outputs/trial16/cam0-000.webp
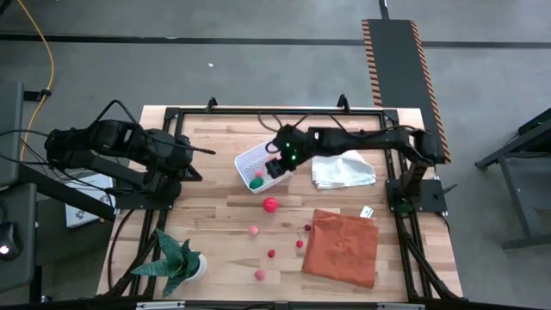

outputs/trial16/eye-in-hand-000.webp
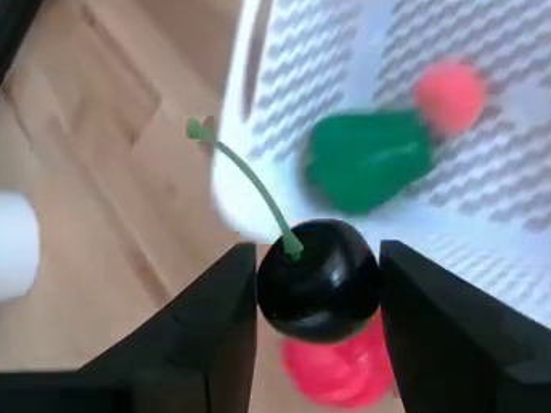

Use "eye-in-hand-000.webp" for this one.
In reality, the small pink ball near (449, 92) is 1.2 inches wide.
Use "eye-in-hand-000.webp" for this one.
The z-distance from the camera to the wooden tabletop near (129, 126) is 14.7 inches.
